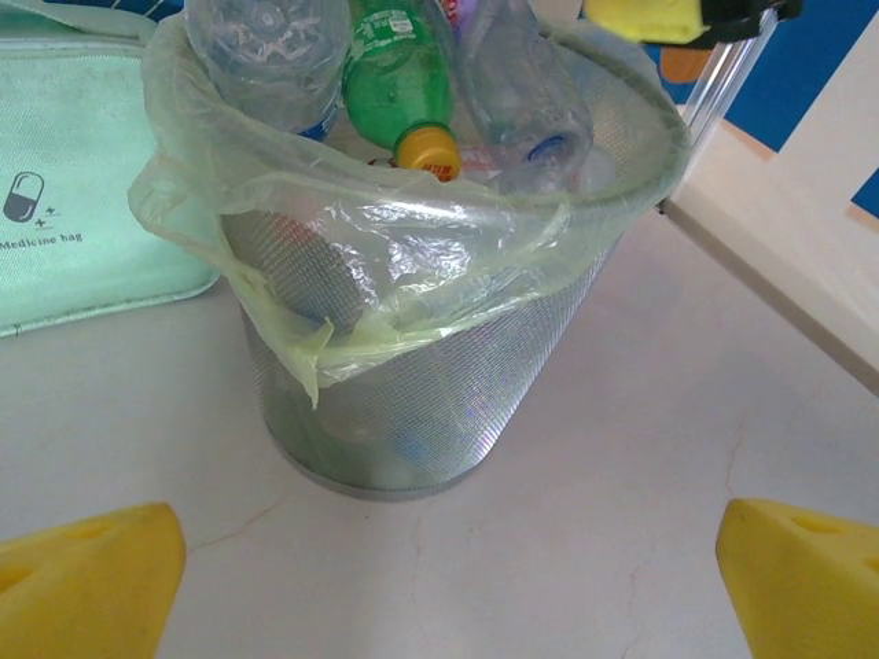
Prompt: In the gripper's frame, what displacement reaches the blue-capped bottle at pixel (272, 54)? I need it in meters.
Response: left by 0.08 / up by 0.08 / forward by 0.21

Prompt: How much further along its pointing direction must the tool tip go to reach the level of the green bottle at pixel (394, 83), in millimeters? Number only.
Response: 227

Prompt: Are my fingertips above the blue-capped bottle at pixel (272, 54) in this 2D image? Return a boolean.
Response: False

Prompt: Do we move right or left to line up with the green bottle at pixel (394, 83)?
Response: left

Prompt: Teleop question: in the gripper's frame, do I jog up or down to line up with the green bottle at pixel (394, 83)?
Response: up

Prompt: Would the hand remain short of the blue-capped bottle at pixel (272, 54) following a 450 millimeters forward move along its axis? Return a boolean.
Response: False

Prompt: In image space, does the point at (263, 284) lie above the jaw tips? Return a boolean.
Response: True

